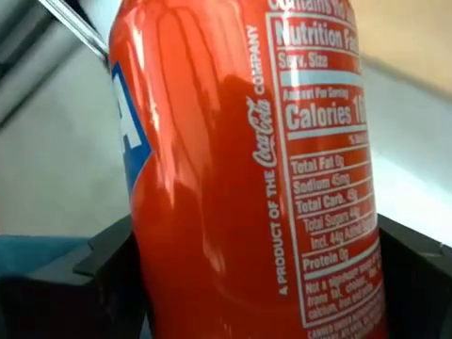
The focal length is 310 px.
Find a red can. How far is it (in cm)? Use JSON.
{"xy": [235, 70], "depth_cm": 5.9}
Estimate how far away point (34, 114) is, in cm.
162.8
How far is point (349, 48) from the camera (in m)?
0.069
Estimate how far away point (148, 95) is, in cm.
6.3
